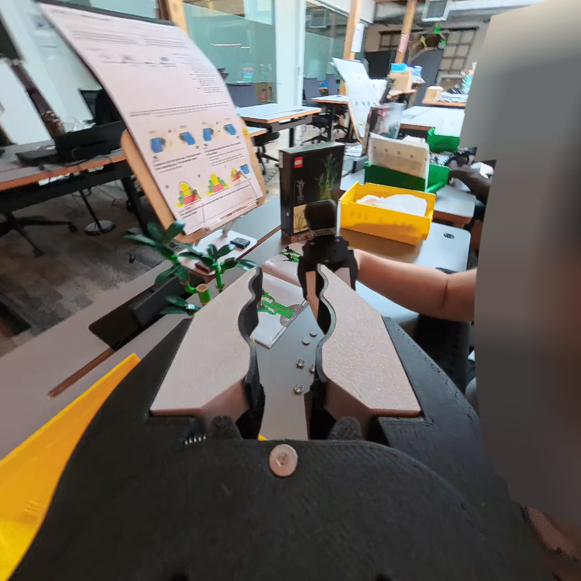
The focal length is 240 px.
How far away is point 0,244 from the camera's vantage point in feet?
6.811

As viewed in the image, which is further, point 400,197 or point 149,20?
point 400,197

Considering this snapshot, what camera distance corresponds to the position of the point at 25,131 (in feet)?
9.614

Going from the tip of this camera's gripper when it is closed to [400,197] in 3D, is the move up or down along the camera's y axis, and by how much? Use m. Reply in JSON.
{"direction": "up", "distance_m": 0.314}

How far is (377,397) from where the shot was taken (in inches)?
2.59

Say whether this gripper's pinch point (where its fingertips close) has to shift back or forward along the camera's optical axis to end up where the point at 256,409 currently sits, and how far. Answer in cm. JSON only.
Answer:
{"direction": "forward", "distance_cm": 24.8}

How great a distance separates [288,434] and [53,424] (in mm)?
303

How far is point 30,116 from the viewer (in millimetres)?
2942

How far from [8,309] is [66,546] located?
7.078ft

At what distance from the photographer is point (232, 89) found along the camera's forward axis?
10.354 ft

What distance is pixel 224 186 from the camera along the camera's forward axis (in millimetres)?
618

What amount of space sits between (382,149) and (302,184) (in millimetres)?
526

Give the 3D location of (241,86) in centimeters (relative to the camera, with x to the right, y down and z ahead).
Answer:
(-65.9, -272.1, 324.9)

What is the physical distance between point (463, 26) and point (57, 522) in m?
8.099

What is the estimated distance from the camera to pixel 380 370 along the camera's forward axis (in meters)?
0.073

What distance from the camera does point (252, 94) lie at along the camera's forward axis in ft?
11.017

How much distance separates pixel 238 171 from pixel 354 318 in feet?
2.176

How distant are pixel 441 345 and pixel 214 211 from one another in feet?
1.914

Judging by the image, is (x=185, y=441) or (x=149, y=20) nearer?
(x=185, y=441)

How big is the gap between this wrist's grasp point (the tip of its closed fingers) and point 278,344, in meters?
0.372

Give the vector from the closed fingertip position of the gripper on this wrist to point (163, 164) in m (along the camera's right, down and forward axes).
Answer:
(-0.259, -0.244, 0.347)

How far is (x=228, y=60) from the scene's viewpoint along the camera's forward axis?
4487 mm

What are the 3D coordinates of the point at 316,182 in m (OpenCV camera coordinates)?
(0.077, -0.317, 0.716)

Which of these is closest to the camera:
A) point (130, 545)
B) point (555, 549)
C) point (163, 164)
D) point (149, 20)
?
point (130, 545)

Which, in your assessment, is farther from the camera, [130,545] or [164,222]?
[164,222]

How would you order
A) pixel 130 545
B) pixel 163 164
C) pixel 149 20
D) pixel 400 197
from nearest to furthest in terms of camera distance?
1. pixel 130 545
2. pixel 163 164
3. pixel 149 20
4. pixel 400 197

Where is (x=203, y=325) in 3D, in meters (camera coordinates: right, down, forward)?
(-0.032, 0.013, 0.091)
